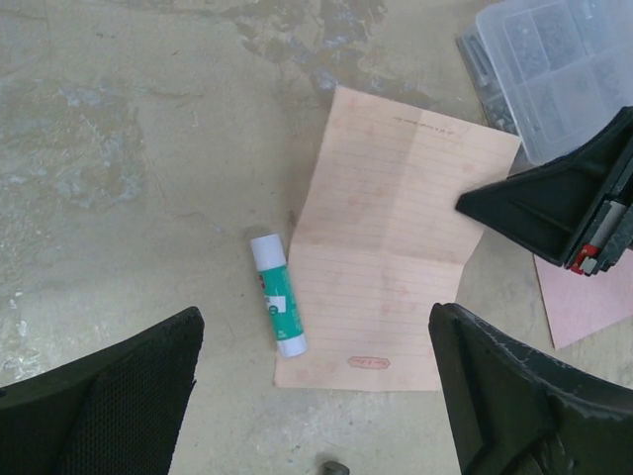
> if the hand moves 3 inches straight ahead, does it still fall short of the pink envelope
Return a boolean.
True
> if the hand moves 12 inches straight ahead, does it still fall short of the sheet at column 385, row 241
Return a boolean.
False
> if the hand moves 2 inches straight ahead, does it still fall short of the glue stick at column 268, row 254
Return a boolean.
True
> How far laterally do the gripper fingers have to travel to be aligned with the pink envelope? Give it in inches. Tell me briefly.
My estimate is 9.7 inches to the right.
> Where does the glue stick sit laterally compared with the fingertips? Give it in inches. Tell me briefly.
Roughly 1.7 inches to the left.
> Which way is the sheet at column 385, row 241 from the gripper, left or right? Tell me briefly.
I'm going with right.
